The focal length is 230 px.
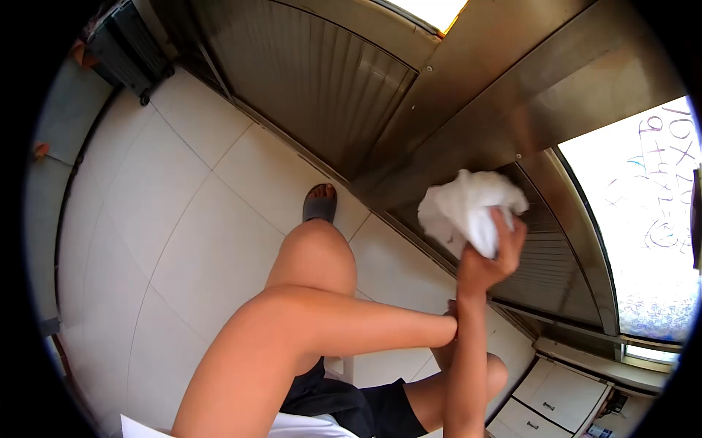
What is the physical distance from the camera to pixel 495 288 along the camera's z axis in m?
0.765

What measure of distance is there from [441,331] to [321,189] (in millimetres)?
598

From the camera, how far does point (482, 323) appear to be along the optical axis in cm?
29.0

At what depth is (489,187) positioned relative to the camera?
9.29 inches

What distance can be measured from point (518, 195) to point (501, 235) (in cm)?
5.6

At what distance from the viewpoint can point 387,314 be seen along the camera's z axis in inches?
9.60

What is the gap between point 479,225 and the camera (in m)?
0.245

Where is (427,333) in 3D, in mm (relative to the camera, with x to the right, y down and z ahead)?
(82, 155, 271)

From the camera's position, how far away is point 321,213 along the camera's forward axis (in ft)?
2.448

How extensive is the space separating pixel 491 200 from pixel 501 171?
0.144 feet

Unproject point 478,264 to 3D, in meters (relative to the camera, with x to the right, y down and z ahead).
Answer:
(0.152, 0.062, 0.278)

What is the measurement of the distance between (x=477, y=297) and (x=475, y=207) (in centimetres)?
14.5

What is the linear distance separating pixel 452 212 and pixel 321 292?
17.4 centimetres

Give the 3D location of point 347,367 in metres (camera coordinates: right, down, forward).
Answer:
(-0.062, 0.481, 0.613)

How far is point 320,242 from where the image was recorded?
26.6 cm

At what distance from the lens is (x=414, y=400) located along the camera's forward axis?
34.6cm

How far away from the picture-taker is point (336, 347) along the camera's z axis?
0.197 meters
